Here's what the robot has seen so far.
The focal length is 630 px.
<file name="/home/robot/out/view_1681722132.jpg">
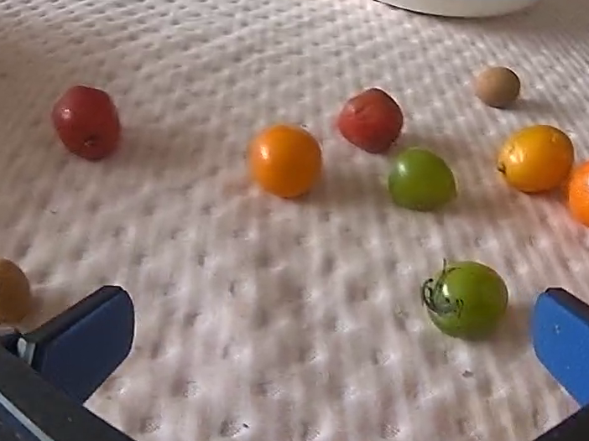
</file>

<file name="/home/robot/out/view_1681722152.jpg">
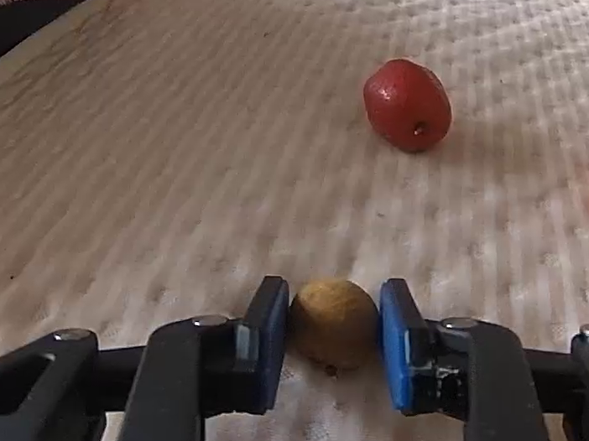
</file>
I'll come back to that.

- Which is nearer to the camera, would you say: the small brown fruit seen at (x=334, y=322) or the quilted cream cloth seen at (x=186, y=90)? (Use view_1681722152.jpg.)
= small brown fruit
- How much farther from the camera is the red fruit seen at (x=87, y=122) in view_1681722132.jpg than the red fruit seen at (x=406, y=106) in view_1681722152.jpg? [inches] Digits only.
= 1.7
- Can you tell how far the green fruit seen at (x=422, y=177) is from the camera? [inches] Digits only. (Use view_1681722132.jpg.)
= 10.5
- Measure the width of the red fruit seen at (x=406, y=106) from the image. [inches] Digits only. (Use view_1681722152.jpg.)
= 1.4
